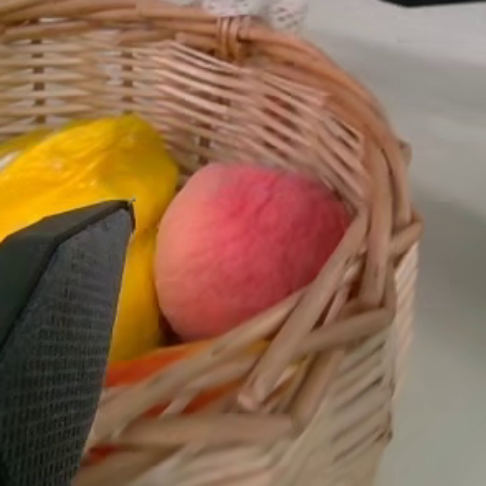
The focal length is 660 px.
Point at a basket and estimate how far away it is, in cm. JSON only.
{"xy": [255, 480], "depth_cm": 11.7}
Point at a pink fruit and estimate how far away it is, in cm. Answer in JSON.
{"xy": [248, 232], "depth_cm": 19.3}
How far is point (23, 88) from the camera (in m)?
0.256
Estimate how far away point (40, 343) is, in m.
0.070
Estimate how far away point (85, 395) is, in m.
0.083
